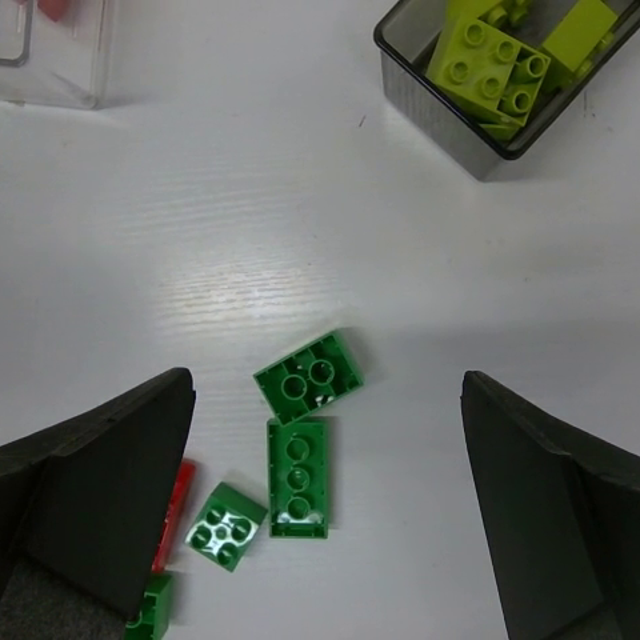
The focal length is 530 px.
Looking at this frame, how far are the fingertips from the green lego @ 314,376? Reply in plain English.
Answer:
The gap from the gripper tips to the green lego @ 314,376 is around 4.6 inches.
